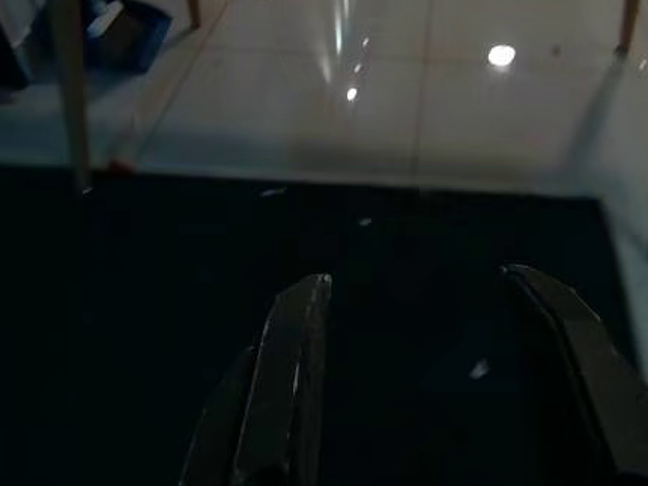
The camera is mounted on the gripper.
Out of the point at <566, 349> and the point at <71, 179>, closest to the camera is the point at <566, 349>.
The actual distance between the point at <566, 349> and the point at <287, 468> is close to 3.9 centimetres.
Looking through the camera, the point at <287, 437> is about 7.2 centimetres away.
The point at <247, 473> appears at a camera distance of 6.9 centimetres.
